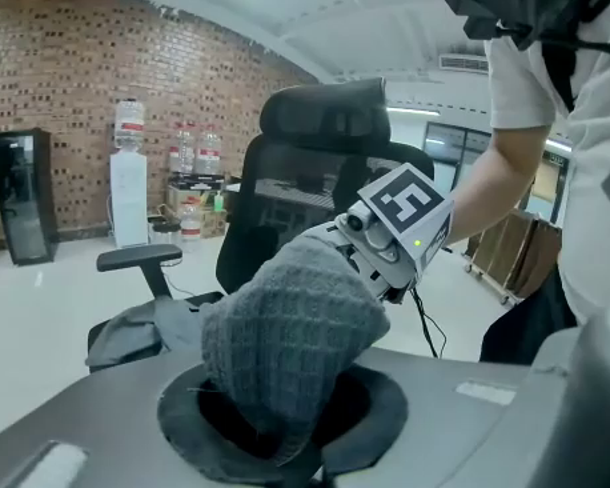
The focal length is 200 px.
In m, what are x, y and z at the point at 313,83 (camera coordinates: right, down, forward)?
(0.233, -2.581, 2.704)

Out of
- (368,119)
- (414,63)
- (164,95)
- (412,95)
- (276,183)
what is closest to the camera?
(368,119)

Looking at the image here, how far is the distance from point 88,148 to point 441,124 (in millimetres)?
6130

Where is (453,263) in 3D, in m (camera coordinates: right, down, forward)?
(2.227, 0.321, 2.767)

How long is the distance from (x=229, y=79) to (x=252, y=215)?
2253mm

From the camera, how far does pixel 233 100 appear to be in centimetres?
190.5

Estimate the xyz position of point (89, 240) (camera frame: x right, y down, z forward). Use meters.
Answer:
(-2.017, 0.022, 1.265)

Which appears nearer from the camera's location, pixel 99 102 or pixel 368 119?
pixel 368 119

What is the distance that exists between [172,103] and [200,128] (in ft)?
1.329

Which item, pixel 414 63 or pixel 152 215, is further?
pixel 414 63

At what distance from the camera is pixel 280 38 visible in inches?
74.67

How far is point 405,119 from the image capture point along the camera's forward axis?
4175 millimetres

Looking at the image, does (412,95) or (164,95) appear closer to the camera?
(164,95)

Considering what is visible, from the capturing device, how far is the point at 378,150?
1.226 ft

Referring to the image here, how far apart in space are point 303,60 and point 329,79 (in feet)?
2.407

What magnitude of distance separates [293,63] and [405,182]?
10.750ft

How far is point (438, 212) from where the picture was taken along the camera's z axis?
0.163 m

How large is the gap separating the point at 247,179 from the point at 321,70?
136.04 inches

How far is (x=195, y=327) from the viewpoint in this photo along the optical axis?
1.383 feet

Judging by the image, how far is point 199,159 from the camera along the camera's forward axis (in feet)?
5.413

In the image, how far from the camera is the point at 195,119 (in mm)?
1679

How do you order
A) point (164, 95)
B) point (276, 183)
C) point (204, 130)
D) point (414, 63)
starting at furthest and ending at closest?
point (414, 63), point (204, 130), point (164, 95), point (276, 183)

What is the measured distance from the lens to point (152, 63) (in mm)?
1089
